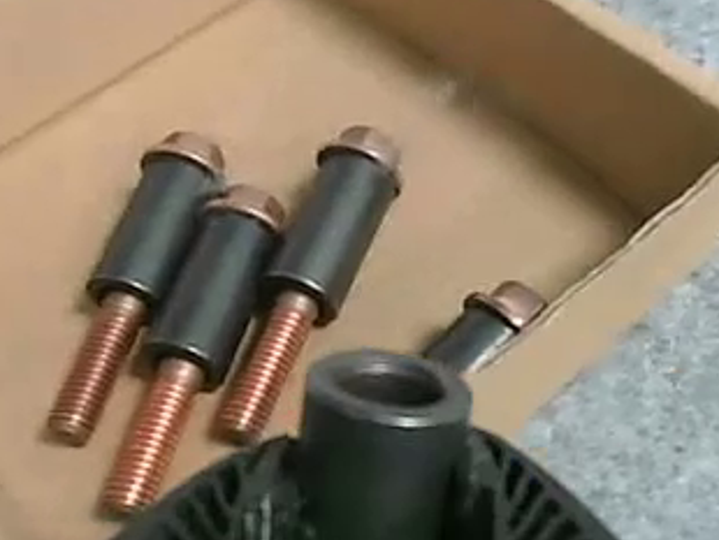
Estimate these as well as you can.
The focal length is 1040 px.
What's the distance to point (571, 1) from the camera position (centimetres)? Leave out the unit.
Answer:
21.2
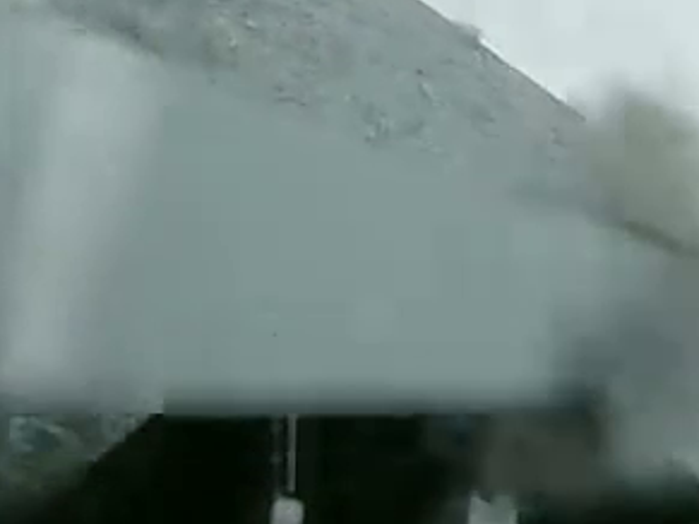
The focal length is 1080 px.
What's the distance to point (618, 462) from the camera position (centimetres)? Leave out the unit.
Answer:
10.3
